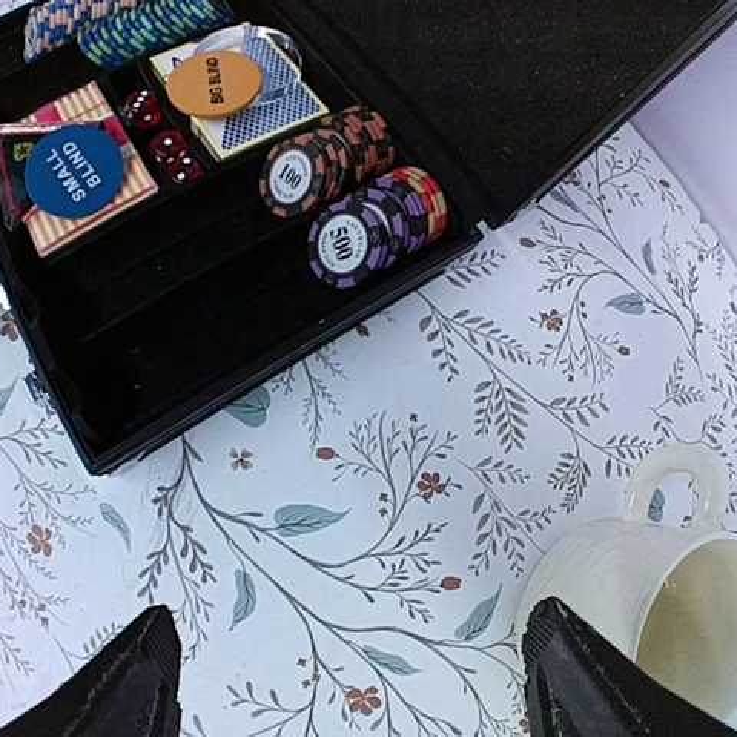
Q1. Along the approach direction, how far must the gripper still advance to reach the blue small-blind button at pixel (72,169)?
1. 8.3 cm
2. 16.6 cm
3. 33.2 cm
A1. 2.

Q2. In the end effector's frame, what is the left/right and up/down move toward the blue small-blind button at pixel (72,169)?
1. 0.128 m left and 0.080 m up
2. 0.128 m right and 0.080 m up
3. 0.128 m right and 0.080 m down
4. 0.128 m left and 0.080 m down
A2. 1.

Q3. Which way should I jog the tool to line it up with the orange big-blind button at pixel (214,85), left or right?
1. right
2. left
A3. 2.

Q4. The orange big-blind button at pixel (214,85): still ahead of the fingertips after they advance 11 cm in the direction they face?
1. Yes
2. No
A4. 1.

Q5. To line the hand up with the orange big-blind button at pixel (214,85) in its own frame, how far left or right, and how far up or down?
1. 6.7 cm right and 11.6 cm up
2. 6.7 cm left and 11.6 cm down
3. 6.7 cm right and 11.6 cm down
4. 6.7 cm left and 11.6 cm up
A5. 4.

